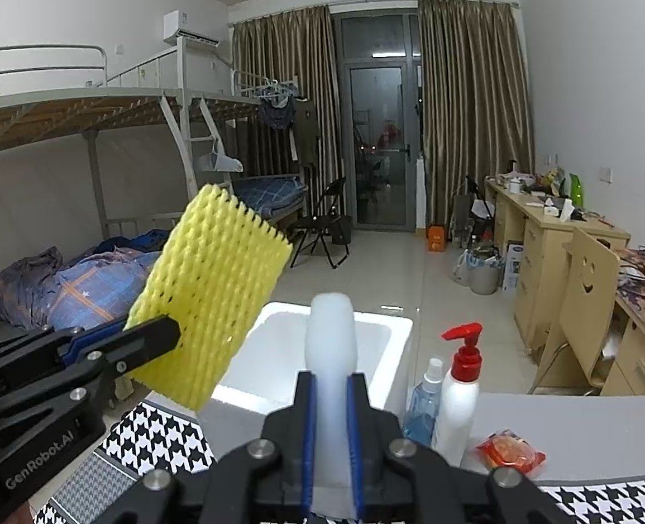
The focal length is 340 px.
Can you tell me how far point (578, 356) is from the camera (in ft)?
3.02

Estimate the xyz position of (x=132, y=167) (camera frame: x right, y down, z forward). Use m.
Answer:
(-1.596, -0.832, 2.506)

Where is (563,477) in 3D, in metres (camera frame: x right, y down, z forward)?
(0.294, 0.253, 0.274)

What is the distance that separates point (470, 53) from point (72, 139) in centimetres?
371.1

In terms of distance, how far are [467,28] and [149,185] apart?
3531 millimetres

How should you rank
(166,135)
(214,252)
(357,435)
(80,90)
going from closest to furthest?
(357,435) → (214,252) → (80,90) → (166,135)

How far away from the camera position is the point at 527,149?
2.99 m

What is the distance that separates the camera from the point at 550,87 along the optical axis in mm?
2276

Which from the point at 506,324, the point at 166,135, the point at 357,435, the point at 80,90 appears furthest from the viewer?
the point at 166,135

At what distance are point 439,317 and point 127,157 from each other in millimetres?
2700

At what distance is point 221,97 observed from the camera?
7.063 ft

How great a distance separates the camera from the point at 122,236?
7.527 ft

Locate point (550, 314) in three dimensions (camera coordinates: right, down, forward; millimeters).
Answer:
(1222, 253, 1530)

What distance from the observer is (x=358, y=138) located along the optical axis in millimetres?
3752

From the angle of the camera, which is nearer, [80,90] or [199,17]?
[80,90]

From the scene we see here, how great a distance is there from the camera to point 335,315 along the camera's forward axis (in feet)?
0.49

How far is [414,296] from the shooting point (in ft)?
7.87

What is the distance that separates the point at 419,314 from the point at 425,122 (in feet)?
7.22

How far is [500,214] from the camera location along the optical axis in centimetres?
249.4

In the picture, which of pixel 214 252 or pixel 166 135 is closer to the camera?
pixel 214 252

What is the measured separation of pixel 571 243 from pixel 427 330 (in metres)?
1.07

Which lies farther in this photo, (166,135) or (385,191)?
(385,191)
